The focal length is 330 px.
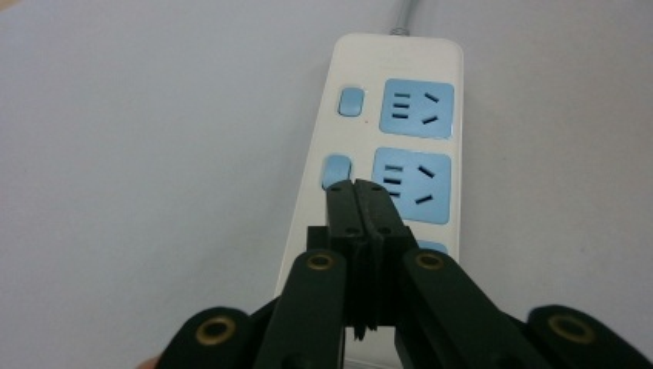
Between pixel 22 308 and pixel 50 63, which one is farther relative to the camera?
pixel 50 63

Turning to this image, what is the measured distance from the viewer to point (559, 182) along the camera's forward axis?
0.173 meters

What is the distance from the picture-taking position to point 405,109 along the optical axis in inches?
6.48

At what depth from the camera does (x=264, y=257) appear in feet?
0.553

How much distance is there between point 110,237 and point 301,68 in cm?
15.3

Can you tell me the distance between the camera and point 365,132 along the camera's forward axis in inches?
6.37

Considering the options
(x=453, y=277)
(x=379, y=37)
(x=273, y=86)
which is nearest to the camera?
(x=453, y=277)

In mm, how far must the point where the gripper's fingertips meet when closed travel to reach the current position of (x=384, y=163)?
47

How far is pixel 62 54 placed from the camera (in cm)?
25.0

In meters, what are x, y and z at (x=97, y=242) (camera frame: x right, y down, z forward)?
(-0.123, 0.032, 0.180)

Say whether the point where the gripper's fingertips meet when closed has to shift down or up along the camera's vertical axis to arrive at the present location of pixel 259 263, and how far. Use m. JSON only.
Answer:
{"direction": "down", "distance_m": 0.033}

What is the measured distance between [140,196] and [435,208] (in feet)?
0.524

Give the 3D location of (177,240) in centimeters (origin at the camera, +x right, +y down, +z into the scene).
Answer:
(-7.8, 3.0, 17.6)

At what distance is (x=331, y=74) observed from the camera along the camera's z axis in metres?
0.181

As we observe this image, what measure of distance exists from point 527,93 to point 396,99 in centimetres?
9.2

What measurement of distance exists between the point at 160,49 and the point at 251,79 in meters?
0.079

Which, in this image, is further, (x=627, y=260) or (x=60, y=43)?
(x=60, y=43)

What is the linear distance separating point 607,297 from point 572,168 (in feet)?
0.215

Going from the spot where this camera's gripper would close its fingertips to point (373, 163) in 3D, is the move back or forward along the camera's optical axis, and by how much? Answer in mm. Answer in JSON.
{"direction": "forward", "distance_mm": 42}

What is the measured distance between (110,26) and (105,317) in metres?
0.222

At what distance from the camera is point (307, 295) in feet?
0.201

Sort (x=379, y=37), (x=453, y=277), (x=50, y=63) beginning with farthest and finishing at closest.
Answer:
(x=50, y=63) > (x=379, y=37) > (x=453, y=277)

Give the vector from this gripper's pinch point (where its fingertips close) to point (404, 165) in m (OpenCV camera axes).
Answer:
(0.025, -0.015, 0.039)

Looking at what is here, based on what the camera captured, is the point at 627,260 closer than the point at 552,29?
Yes

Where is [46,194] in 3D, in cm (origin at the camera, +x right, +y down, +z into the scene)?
(-16.5, 0.6, 19.6)

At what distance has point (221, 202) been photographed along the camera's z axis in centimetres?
18.4

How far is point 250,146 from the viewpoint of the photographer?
199 mm
